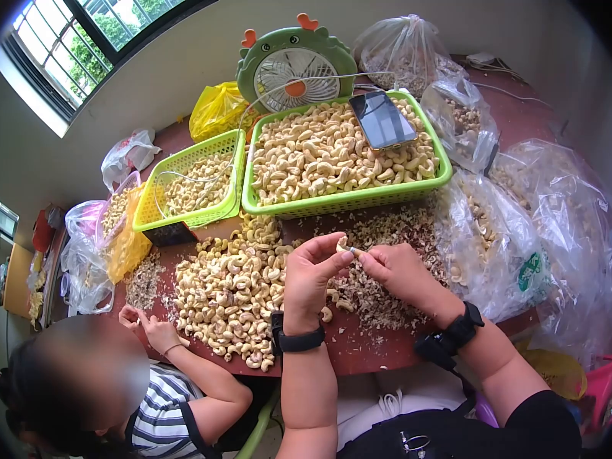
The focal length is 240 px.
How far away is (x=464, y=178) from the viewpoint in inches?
13.00

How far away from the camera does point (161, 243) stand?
55.4 cm

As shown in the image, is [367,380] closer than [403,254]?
No

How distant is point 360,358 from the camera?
1.029ft

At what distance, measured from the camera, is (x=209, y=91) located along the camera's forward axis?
574 millimetres

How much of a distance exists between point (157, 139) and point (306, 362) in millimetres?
1079

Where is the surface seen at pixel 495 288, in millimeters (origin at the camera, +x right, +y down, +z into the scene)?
(268, 79, 244)

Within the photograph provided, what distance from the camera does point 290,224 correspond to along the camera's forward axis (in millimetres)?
452

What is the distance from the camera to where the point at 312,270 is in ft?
0.925

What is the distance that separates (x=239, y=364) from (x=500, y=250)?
1.476 ft

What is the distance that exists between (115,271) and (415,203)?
0.772 metres

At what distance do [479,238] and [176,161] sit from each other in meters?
0.747

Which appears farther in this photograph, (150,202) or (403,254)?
(150,202)

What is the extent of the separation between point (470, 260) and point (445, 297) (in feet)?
0.321

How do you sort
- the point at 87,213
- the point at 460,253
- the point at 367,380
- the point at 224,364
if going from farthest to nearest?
the point at 87,213, the point at 367,380, the point at 224,364, the point at 460,253

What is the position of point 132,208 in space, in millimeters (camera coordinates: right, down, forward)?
(-491, -66, 532)

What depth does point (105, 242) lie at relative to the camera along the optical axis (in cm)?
59.4

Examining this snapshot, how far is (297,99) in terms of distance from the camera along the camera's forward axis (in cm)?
47.4

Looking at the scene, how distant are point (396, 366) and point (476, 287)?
0.173 metres

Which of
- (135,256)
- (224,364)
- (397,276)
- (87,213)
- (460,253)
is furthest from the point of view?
(87,213)

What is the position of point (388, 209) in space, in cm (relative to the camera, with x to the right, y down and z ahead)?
(15.1, -3.8, 41.4)

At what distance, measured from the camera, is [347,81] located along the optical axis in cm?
43.2
